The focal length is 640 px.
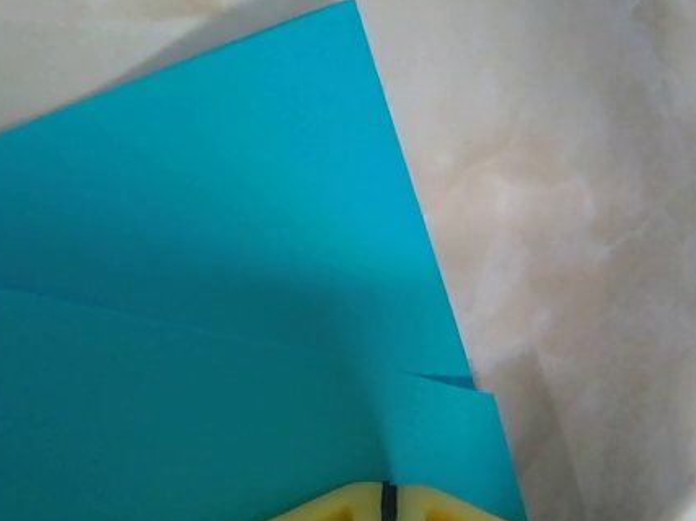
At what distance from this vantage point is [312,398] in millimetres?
84

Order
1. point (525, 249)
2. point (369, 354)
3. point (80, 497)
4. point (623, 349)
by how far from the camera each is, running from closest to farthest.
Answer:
point (80, 497) → point (369, 354) → point (525, 249) → point (623, 349)

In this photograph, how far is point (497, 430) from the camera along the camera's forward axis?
10.8cm

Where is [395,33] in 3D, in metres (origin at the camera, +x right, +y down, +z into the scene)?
(0.006, -0.031, 0.087)

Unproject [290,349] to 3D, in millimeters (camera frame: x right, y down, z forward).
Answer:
(-7, 11, 81)

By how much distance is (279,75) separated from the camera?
0.076 meters

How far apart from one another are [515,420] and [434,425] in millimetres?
23

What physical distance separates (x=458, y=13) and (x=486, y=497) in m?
0.078

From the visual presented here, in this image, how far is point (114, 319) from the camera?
6.8 cm

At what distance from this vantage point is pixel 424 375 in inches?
3.80

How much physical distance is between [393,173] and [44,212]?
0.043 metres

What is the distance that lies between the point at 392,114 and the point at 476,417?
0.167 ft

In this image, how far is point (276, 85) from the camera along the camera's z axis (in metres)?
0.076

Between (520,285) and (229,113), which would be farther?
(520,285)

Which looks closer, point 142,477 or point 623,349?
point 142,477

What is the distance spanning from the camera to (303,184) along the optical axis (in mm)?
79

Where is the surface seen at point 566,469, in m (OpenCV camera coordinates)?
(0.044, 0.043, 0.126)

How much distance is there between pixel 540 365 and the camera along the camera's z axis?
11.6 cm

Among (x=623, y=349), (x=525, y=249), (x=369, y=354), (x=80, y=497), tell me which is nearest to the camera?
(x=80, y=497)

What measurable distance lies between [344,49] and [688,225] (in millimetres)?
105

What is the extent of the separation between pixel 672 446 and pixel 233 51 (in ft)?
0.473

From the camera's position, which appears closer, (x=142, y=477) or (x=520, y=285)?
(x=142, y=477)

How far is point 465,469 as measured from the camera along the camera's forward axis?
0.104 meters
